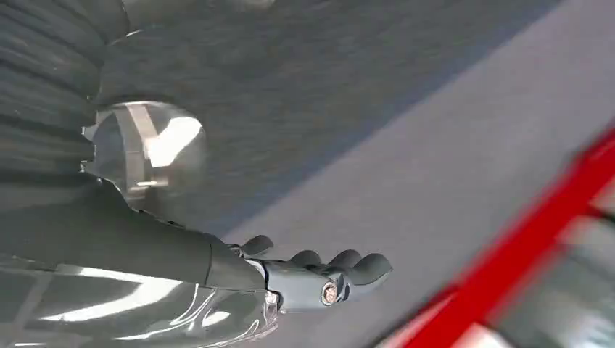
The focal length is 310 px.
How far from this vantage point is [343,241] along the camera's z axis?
1322mm

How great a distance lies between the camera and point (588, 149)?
2.46 m
